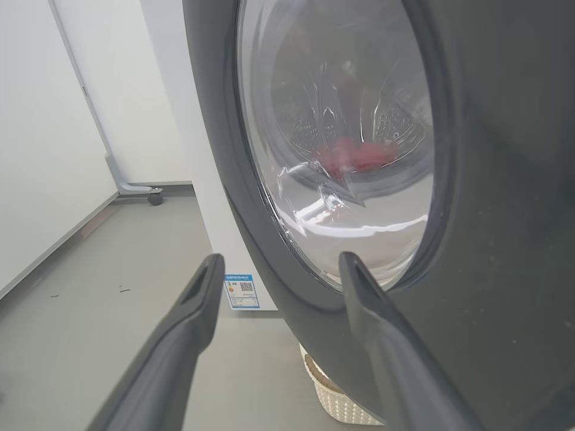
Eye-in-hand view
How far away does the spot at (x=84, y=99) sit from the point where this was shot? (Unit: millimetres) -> approximately 1043 mm
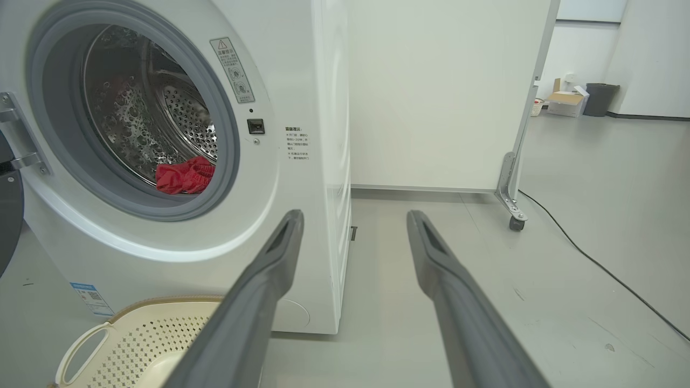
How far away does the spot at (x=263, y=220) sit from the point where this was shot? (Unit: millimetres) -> approximately 400 mm
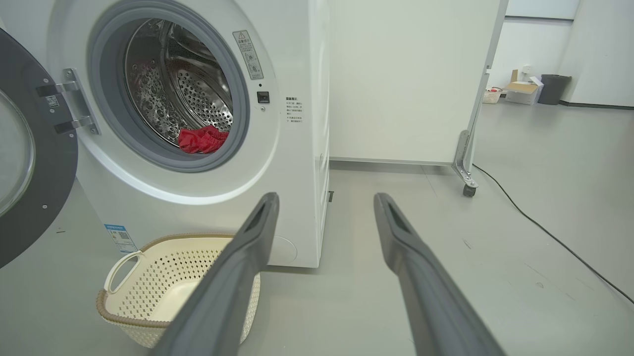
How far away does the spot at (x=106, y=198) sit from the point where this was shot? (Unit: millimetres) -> approximately 568 mm
